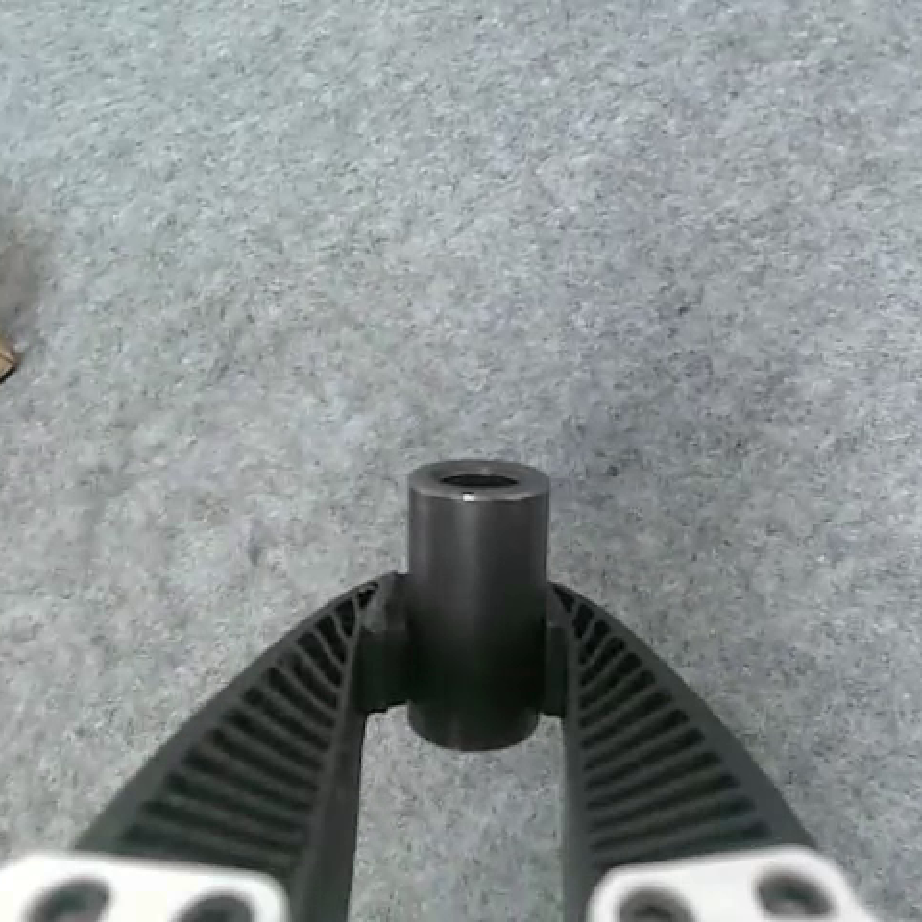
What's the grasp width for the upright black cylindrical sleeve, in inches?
0.8 inches
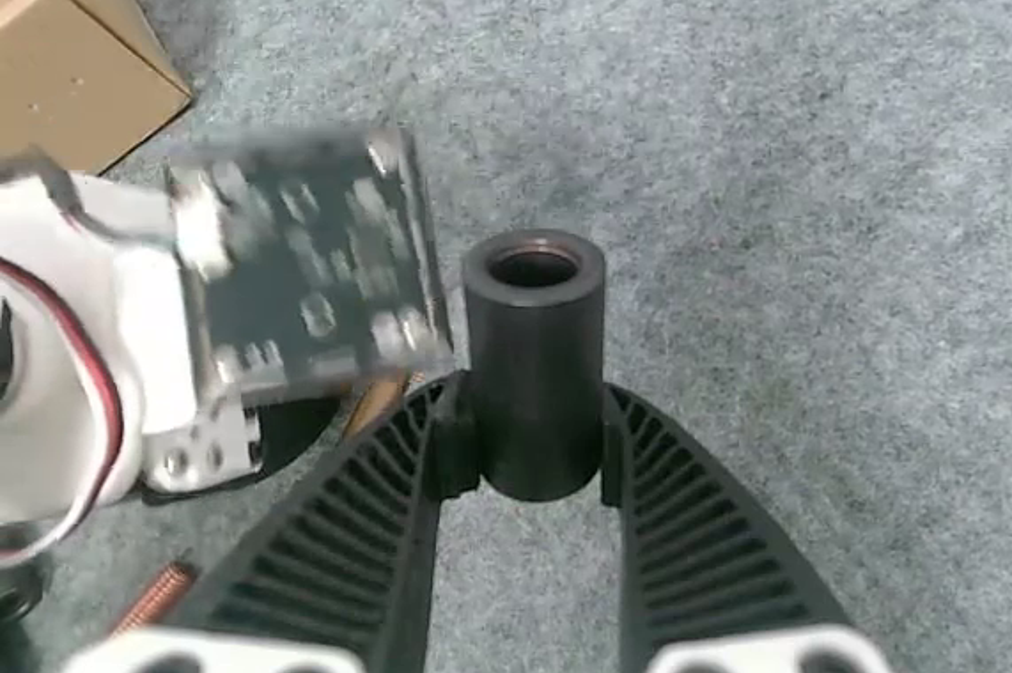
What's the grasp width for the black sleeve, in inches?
0.8 inches
